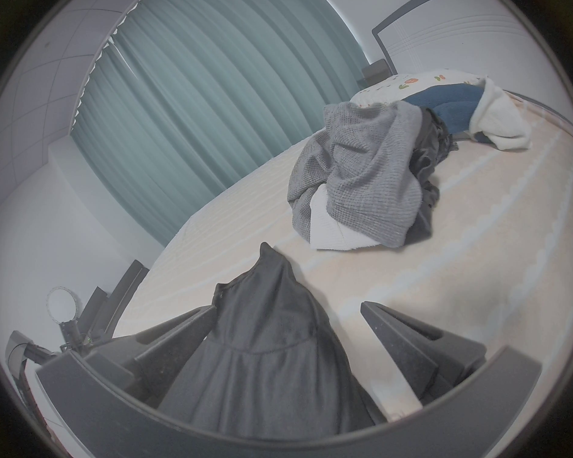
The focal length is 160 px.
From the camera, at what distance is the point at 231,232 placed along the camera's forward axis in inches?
17.29

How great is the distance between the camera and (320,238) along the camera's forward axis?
7.63 inches

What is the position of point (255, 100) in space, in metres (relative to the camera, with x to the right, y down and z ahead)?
(-0.242, -1.020, 1.016)

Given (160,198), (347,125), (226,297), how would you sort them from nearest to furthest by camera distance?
(347,125) < (226,297) < (160,198)

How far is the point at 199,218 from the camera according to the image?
0.997 m

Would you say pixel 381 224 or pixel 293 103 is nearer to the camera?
pixel 381 224

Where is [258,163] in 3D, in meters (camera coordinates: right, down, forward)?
(-0.251, -0.593, 1.344)

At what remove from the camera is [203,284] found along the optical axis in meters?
0.317

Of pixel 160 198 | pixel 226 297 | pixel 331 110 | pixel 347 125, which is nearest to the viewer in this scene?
pixel 347 125

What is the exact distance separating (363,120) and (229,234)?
411 millimetres

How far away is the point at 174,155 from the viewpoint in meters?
1.268

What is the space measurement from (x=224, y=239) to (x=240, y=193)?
15.86 inches

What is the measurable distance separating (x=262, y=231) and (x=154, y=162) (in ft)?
5.966

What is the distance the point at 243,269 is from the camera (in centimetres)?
27.7

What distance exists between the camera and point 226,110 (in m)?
1.058

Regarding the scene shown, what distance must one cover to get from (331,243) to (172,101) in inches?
68.89

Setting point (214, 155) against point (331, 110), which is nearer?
point (331, 110)

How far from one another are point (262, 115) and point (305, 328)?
4.630 ft

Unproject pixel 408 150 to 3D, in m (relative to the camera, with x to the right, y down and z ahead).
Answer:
(0.118, -0.076, 0.118)

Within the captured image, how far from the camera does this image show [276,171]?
2.204 ft

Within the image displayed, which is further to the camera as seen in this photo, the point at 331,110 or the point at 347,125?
the point at 331,110

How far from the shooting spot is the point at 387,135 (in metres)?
0.129

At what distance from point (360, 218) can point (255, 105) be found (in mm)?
1369
